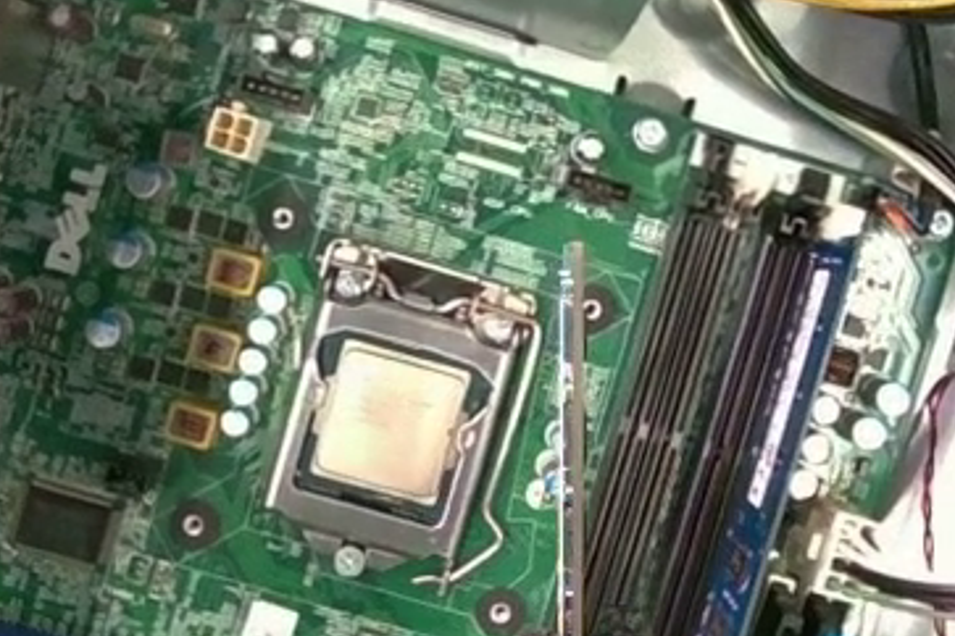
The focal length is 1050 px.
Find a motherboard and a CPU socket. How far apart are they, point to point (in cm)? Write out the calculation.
Motherboard: pixel (224, 479), depth ≈ 24.5 cm
CPU socket: pixel (416, 353), depth ≈ 24.1 cm
Gap across the image ≈ 5.5 cm
Depth gap = 24.5 − 24.1 = 0.4 cm
Total distance = √(gap across the image² + depth gap²) = √(5.5² + 0.4²) = 5.5 cm
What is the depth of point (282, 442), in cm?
24.1
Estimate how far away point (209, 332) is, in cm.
23.6
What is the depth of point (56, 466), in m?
0.24
